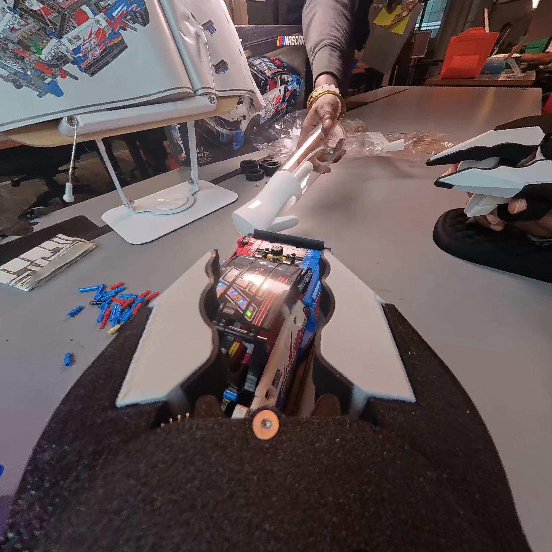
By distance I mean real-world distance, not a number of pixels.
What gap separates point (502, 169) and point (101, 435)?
1.031 ft

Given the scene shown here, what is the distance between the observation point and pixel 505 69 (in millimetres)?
2117

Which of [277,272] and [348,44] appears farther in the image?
[348,44]

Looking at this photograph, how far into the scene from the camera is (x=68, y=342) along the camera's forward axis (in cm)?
24.5

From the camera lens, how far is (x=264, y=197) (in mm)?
291

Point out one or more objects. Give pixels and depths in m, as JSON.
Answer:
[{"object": "blue-red-black brick-built race car", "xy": [268, 301], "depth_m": 0.180}, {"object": "grey desk", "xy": [418, 298], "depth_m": 0.266}]

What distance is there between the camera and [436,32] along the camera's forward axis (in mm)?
4248

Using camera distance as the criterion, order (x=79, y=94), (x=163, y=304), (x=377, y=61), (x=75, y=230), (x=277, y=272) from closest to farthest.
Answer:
1. (x=163, y=304)
2. (x=277, y=272)
3. (x=79, y=94)
4. (x=75, y=230)
5. (x=377, y=61)

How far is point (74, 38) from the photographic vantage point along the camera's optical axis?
263mm

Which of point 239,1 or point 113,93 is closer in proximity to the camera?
point 113,93

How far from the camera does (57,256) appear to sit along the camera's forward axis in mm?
331

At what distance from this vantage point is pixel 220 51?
0.369 m

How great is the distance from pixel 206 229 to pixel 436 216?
1.284 ft

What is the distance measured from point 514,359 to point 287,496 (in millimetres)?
274

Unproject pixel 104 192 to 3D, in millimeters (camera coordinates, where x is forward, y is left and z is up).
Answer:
(2064, 1531, 744)

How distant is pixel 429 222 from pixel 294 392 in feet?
1.157

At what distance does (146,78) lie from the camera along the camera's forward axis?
0.988 feet

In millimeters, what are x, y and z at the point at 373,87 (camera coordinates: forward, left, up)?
(3760, -1575, 3055)
